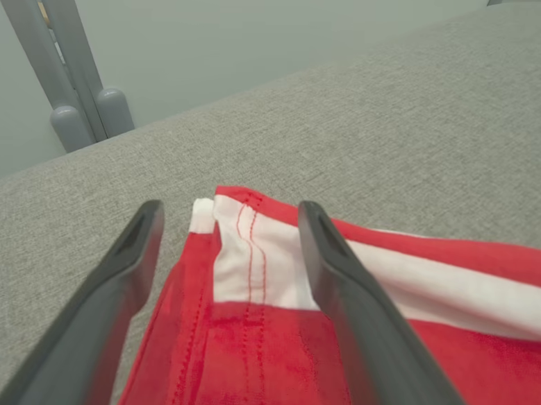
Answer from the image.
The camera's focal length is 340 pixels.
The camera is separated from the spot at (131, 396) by 9.9 cm.
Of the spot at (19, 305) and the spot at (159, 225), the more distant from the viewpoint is the spot at (19, 305).
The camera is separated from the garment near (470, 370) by 11.0 cm.
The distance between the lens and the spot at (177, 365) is 10.2 cm.
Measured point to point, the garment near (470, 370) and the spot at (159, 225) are 10.2 cm apart.
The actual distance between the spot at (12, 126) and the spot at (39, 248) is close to 36.3 cm.
